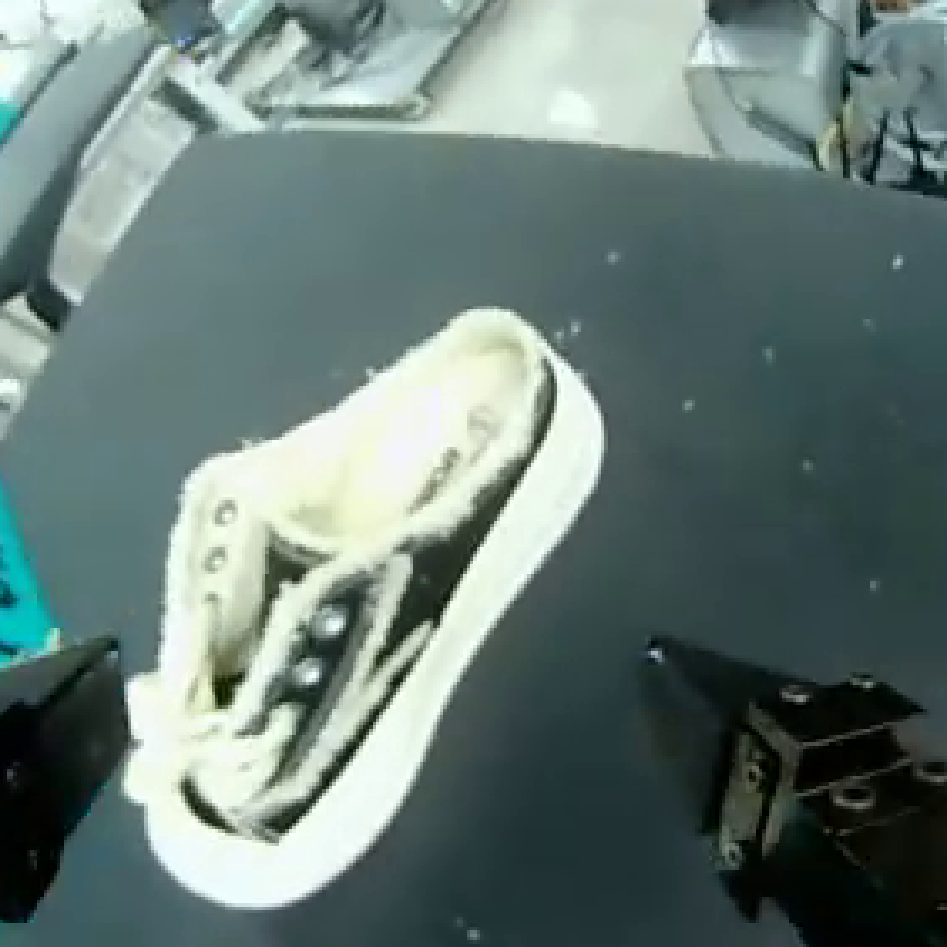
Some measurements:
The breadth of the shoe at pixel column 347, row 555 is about 0.12m.
